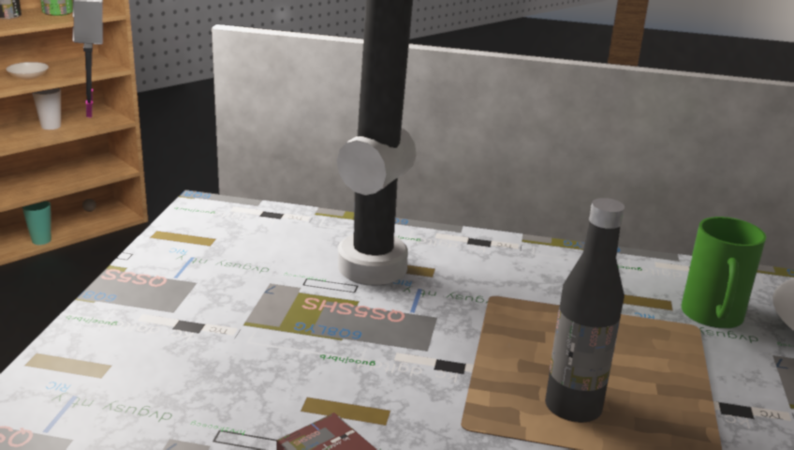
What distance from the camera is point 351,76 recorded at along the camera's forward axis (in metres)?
1.396

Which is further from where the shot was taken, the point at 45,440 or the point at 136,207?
the point at 136,207

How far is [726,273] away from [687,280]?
0.061 meters

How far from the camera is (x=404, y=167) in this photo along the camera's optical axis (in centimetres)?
109.0

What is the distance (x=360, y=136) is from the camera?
1.062 metres

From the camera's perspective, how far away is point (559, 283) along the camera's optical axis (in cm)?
115.3

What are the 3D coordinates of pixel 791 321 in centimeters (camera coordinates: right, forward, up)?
(47.7, 106.7, -11.6)

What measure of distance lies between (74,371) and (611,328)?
0.559 m

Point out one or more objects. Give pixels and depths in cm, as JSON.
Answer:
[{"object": "mug", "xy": [722, 272], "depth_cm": 104.3}]

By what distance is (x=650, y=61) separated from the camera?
4508 mm

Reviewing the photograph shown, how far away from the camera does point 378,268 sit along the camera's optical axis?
3.641 ft

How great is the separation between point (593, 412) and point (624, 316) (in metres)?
0.220

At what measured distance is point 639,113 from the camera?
1.335 m

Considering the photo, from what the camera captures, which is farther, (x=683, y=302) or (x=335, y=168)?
(x=335, y=168)

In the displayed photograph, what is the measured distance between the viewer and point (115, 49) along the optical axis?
245.7cm

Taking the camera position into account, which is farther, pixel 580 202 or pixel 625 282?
pixel 580 202

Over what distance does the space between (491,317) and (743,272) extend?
0.302 metres

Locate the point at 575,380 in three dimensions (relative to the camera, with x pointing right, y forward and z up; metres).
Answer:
(0.177, 0.876, -0.154)
